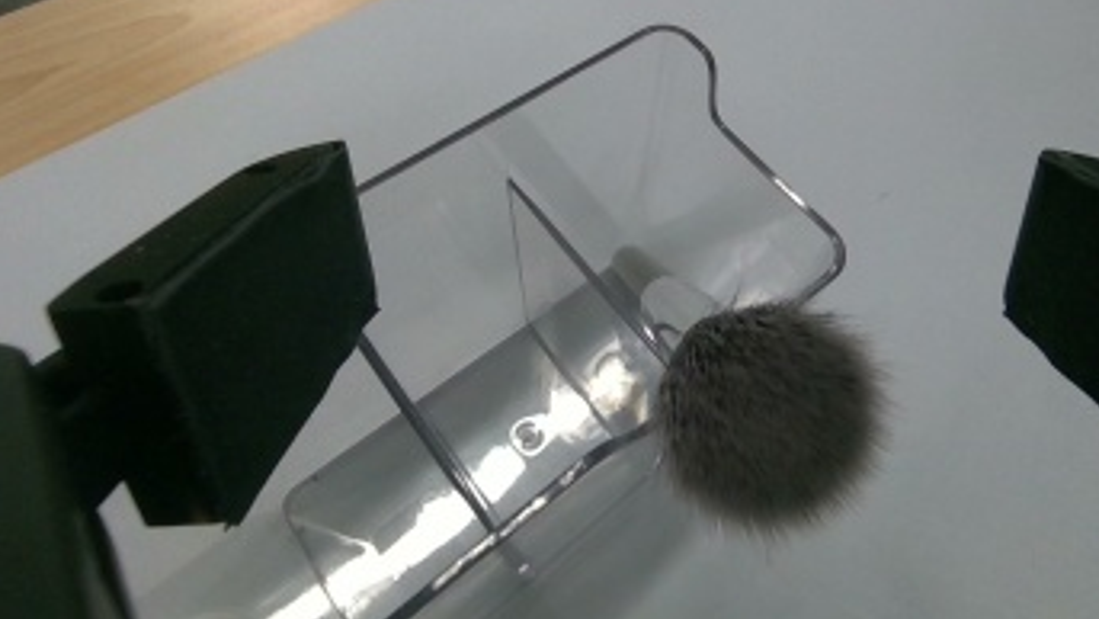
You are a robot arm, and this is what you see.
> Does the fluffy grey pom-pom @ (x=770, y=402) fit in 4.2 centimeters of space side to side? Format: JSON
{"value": true}
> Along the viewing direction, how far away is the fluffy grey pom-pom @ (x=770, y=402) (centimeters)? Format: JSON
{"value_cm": 7.8}
